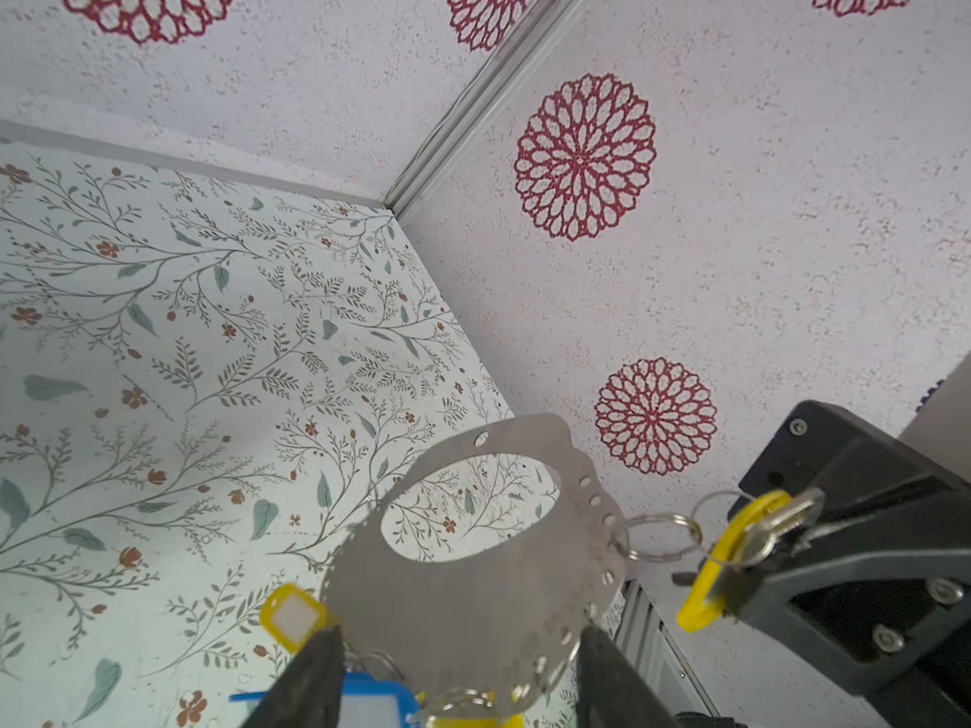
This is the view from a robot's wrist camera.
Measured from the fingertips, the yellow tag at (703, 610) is 7.4cm away.
